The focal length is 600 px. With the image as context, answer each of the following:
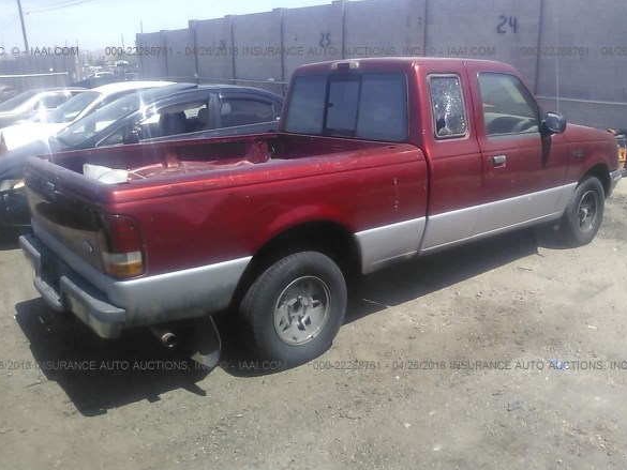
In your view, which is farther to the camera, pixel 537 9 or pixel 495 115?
pixel 537 9

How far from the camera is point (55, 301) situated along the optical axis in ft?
12.1

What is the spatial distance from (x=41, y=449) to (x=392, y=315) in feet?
8.89

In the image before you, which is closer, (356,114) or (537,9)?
(356,114)

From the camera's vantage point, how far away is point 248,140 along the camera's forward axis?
17.7ft

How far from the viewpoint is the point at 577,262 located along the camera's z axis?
6015 mm

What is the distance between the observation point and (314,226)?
3915 mm

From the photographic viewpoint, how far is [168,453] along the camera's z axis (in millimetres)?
3147

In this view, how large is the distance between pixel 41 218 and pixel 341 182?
209cm

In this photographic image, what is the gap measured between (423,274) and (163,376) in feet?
8.98

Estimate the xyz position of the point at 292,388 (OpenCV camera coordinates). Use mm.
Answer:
(-135, 967, 3778)

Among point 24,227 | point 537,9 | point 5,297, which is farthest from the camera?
point 537,9

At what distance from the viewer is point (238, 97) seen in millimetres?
7280

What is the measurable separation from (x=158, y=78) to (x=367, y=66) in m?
27.2

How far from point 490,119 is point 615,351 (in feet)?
6.71

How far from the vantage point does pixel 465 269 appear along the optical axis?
5823mm

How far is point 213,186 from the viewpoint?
3.29m

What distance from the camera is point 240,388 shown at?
3775 millimetres

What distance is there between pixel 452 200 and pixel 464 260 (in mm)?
1594

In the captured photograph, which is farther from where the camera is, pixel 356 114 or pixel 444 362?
pixel 356 114

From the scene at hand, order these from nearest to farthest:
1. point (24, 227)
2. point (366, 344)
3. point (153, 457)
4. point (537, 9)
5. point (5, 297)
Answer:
point (153, 457) → point (366, 344) → point (5, 297) → point (24, 227) → point (537, 9)

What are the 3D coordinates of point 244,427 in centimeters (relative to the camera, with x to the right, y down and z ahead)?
(-39, 109, 337)

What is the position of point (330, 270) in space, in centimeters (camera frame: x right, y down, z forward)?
(11, 23, 397)
